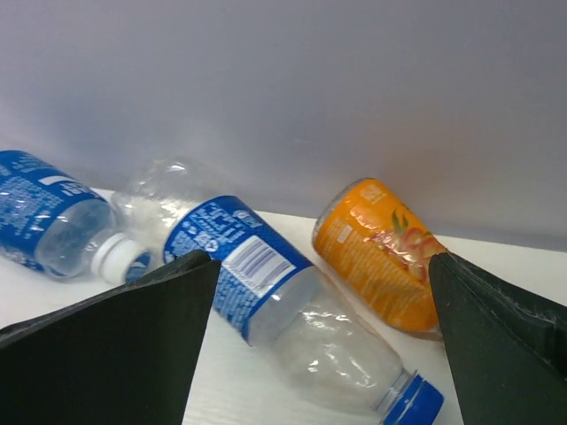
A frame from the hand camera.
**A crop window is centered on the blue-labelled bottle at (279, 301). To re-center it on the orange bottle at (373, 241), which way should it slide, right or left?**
right

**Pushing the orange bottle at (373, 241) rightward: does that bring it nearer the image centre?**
no

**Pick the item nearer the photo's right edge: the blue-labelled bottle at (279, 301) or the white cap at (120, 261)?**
the blue-labelled bottle

